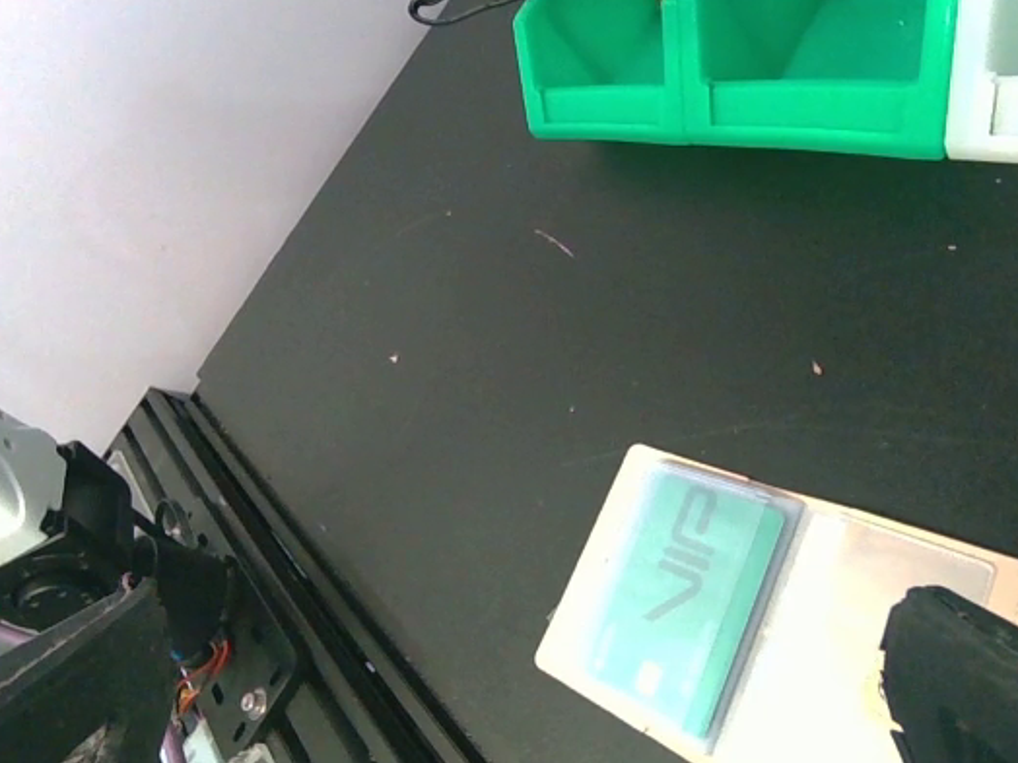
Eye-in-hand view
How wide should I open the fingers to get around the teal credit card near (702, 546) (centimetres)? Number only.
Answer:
5.5
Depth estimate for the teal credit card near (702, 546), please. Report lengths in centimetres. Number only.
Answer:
29.3
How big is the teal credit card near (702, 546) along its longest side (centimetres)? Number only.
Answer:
9.0
